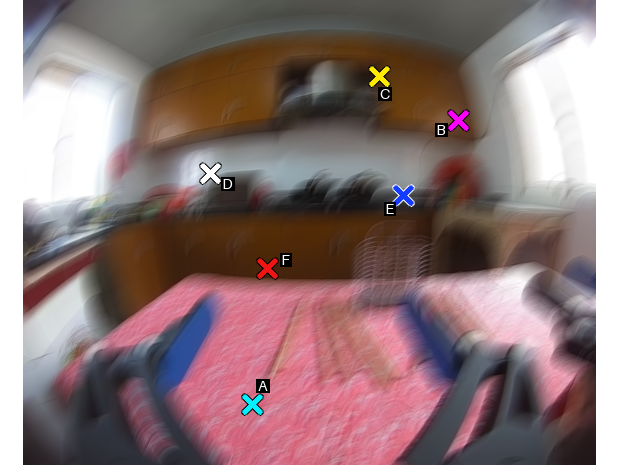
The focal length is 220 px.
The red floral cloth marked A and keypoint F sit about 1.45 m from each other.
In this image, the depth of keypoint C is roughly 1.54 m.
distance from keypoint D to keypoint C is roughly 1.93 m
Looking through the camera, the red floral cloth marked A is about 0.20 m away.
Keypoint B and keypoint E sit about 0.99 m from each other.
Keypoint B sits 1.56 m from the camera.
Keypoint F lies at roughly 1.63 m from the camera.
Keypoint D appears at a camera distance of 2.10 m.
